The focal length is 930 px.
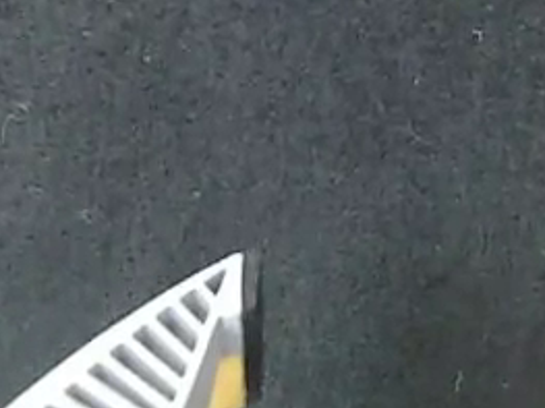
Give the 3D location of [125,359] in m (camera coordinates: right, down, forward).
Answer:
(-0.016, 0.017, 0.106)

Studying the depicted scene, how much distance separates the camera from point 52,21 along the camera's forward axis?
0.724ft

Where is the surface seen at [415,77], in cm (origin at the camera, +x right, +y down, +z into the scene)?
(3.4, -3.0, 21.7)

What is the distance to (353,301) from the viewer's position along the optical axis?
0.199 m

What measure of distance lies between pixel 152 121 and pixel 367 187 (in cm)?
5.1

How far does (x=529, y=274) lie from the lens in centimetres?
20.1

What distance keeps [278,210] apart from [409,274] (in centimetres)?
3.1

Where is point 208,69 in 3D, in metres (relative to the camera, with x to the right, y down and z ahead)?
(-0.015, -0.031, 0.217)

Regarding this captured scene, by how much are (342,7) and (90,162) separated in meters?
0.070

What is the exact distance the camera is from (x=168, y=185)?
207 mm

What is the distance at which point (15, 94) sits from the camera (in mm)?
214

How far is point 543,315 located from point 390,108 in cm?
5.7

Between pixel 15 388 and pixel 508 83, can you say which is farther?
pixel 508 83

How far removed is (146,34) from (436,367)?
0.101 m

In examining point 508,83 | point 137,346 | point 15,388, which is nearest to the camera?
point 137,346

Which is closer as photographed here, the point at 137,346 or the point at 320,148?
the point at 137,346

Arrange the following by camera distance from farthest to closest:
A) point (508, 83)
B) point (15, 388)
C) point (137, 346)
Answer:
point (508, 83), point (15, 388), point (137, 346)

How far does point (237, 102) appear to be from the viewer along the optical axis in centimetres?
21.4

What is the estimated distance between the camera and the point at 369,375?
19.4 cm

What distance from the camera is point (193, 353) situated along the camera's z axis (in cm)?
10.9

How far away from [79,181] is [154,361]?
0.108 meters

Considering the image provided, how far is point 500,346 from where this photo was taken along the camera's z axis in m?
0.196
